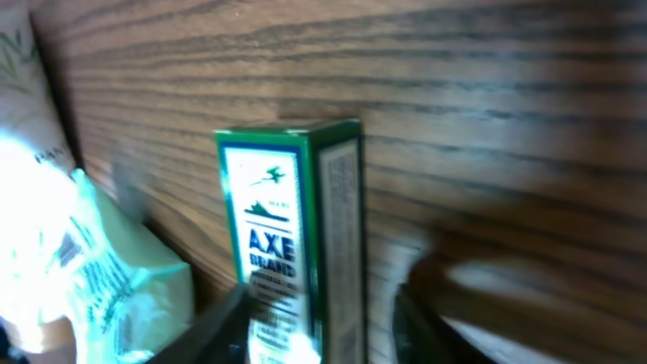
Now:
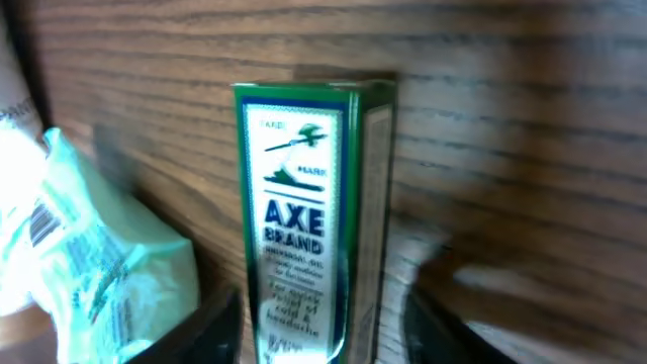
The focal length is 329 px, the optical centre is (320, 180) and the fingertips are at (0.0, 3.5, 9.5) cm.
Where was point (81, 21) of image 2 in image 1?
[100, 80]
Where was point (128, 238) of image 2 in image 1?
[133, 263]
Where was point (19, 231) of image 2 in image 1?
[55, 255]
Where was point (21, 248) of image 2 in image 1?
[54, 269]
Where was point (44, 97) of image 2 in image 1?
[76, 139]
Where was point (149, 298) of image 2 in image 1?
[146, 315]
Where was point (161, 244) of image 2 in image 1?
[161, 267]
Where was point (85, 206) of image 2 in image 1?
[100, 236]
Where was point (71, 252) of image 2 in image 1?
[87, 274]
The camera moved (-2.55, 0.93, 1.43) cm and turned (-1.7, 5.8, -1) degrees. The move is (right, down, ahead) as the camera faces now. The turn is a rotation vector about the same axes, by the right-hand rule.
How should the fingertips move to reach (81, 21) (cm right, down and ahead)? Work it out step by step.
In image 1: (100, 80)
Lens distortion: small
Corrected for the turn = (100, 80) rotated by (1.7, -5.8, 1) degrees = (48, 56)
Shift in y = 56 - 21 = 35 px
Pixels from centre = 56 - 180 = -124 px
Depth = (focal length · move down - pixels from centre · move ahead) / shift = (329 · 0.93 - (-124) · 1.43) / 35 = (305.97 - (-177.32)) / 35 = 483.29 / 35 = 13.8 cm
Right of the camera ≈ -10.2 cm
Down from the camera ≈ -6.8 cm
Offset = (right, down, depth) - fingertips = (-10.2, -6.8, 13.8) - (0.0, 3.5, 9.5) = (-10.2, -10.3, 4.3) cm
Is that point where the fingertips would close? no
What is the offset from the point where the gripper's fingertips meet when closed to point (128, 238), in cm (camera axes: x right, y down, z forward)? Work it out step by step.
In image 1: (133, 263)
Lens distortion: small
Corrected for the turn = (133, 263) rotated by (1.7, -5.8, 1) degrees = (86, 254)
Shift in x = 86 - 128 = -42 px
Pixels from centre = 86 - 320 = -234 px
Depth = (focal length · move right - pixels from centre · move ahead) / shift = (329 · (-2.55) - (-234) · 1.43) / (-42) = (-838.95 - (-334.62)) / (-42) = -504.33 / (-42) = 12.0 cm
Right of the camera = (x - centre x) · depth / focal length = (128 - 320) · 12.0 / 329 = -7.0 cm
Down from the camera = (y - centre y) · depth / focal length = (238 - 180) · 12.0 / 329 = 2.1 cm
Offset = (right, down, depth) - fingertips = (-7.0, 2.1, 12.0) - (0.0, 3.5, 9.5) = (-7.0, -1.4, 2.5) cm
Is that point where the fingertips would close? no
